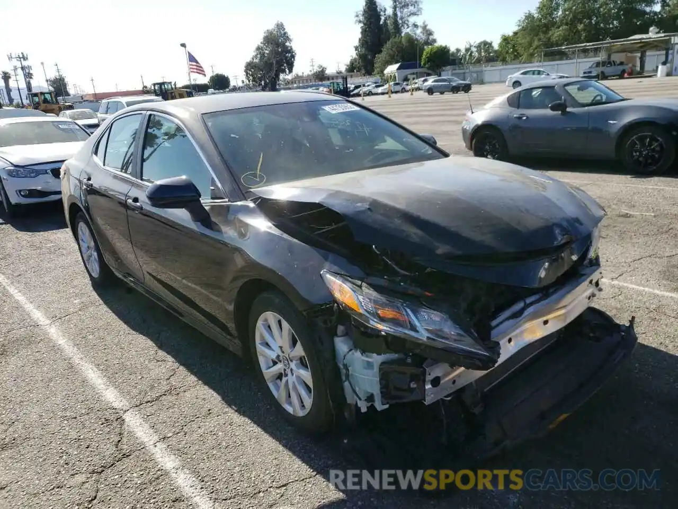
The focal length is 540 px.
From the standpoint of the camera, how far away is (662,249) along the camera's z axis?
5.04 metres

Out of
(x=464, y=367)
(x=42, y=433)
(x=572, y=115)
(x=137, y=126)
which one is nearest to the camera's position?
(x=464, y=367)

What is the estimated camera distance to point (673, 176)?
7793 mm

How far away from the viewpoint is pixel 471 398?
2.26 m

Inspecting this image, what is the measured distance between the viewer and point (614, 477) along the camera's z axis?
240cm

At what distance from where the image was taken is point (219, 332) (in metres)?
3.27

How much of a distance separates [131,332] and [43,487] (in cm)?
174

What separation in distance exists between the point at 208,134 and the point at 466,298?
1.93 meters

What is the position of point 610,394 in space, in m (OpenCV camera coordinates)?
(1.49, 0.76, 2.94)

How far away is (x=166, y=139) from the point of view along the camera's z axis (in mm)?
3662

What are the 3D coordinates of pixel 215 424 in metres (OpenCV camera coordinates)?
(-0.70, 0.97, 3.05)

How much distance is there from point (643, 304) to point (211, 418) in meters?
3.18

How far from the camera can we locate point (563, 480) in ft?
7.89

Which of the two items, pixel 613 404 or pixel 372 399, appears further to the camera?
pixel 613 404

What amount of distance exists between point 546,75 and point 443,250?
45.9 m

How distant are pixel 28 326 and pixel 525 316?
4.21 metres

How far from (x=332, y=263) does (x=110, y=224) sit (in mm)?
2675

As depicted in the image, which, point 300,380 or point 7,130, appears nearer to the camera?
point 300,380

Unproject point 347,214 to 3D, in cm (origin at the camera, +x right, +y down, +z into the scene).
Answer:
(4, -18, 250)

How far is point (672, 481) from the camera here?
2.35 metres

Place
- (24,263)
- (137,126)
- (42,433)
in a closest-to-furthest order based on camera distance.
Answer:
(42,433)
(137,126)
(24,263)

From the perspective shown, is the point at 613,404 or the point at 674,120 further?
the point at 674,120

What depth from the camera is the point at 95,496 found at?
2596 millimetres
